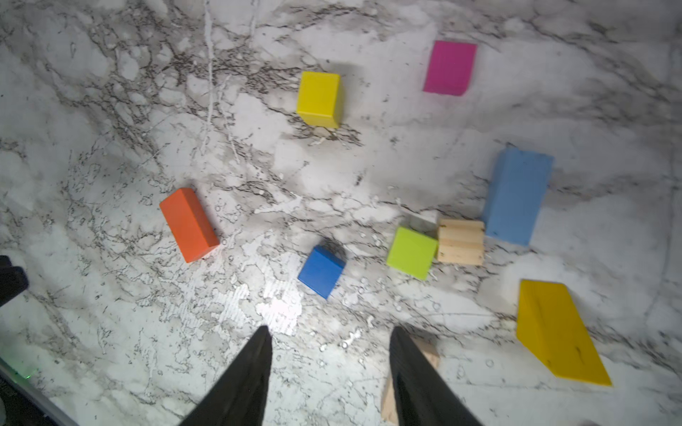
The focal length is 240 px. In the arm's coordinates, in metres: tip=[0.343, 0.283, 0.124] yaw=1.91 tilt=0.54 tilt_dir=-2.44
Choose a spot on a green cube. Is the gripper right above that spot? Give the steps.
Green cube: pixel (412, 252)
Where the gripper would land: (355, 273)
Offset right in the picture ≈ 0.044 m
Offset up in the picture ≈ 0.020 m
Picture right, in the arm's axes = (cos(yaw), sin(yaw)) = (cos(1.91), sin(1.91)) = (-0.333, 0.943)
Picture up, in the arm's axes = (-sin(yaw), cos(yaw)) = (-0.943, -0.333)
Move = offset right * picture right + offset up * picture up = 0.044 * (-0.333, 0.943) + 0.020 * (-0.943, -0.333) = (-0.034, 0.035) m
Target = tip + move = (0.343, 0.283) + (-0.034, 0.035) = (0.309, 0.318) m
Distance to move = sqrt((-0.034)^2 + 0.035^2) = 0.049 m
Lined up (within 0.02 m)? 0.049 >= 0.02, so no
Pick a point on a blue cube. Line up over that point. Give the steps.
Blue cube: pixel (320, 271)
Where the gripper would land: (355, 273)
Offset right in the picture ≈ -0.027 m
Offset up in the picture ≈ 0.005 m
Picture right, in the arm's axes = (cos(yaw), sin(yaw)) = (cos(1.91), sin(1.91)) = (-0.333, 0.943)
Picture up, in the arm's axes = (-sin(yaw), cos(yaw)) = (-0.943, -0.333)
Move = offset right * picture right + offset up * picture up = -0.027 * (-0.333, 0.943) + 0.005 * (-0.943, -0.333) = (0.004, -0.027) m
Target = tip + move = (0.343, 0.283) + (0.004, -0.027) = (0.347, 0.256) m
Distance to move = sqrt(0.004^2 + (-0.027)^2) = 0.027 m
Lined up already (within 0.02 m)? 0.027 >= 0.02, so no
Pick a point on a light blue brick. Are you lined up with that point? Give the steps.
Light blue brick: pixel (517, 197)
Where the gripper would land: (355, 273)
Offset right in the picture ≈ 0.114 m
Offset up in the picture ≈ 0.057 m
Picture right, in the arm's axes = (cos(yaw), sin(yaw)) = (cos(1.91), sin(1.91)) = (-0.333, 0.943)
Picture up, in the arm's axes = (-sin(yaw), cos(yaw)) = (-0.943, -0.333)
Move = offset right * picture right + offset up * picture up = 0.114 * (-0.333, 0.943) + 0.057 * (-0.943, -0.333) = (-0.092, 0.089) m
Target = tip + move = (0.343, 0.283) + (-0.092, 0.089) = (0.251, 0.372) m
Distance to move = sqrt((-0.092)^2 + 0.089^2) = 0.128 m
Lined up (within 0.02 m)? 0.128 >= 0.02, so no
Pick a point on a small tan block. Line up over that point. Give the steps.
Small tan block: pixel (461, 241)
Where the gripper would land: (355, 273)
Offset right in the picture ≈ 0.078 m
Offset up in the picture ≈ 0.029 m
Picture right, in the arm's axes = (cos(yaw), sin(yaw)) = (cos(1.91), sin(1.91)) = (-0.333, 0.943)
Picture up, in the arm's axes = (-sin(yaw), cos(yaw)) = (-0.943, -0.333)
Move = offset right * picture right + offset up * picture up = 0.078 * (-0.333, 0.943) + 0.029 * (-0.943, -0.333) = (-0.053, 0.064) m
Target = tip + move = (0.343, 0.283) + (-0.053, 0.064) = (0.290, 0.347) m
Distance to move = sqrt((-0.053)^2 + 0.064^2) = 0.083 m
Lined up already (within 0.02 m)? 0.083 >= 0.02, so no
